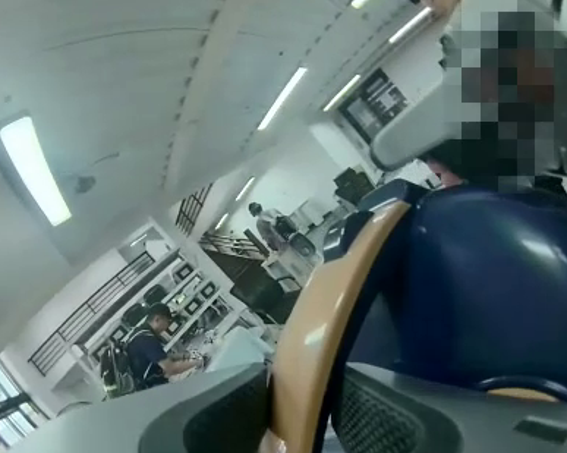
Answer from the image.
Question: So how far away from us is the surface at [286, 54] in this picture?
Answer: That's 9.2 feet.

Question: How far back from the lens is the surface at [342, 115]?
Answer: I'd estimate 19.8 feet.

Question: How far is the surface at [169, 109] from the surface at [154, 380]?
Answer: Roughly 8.6 feet in a straight line.

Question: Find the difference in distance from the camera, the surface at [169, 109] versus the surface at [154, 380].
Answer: 2.7 feet more distance.

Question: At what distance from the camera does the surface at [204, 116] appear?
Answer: Approximately 9.2 feet.

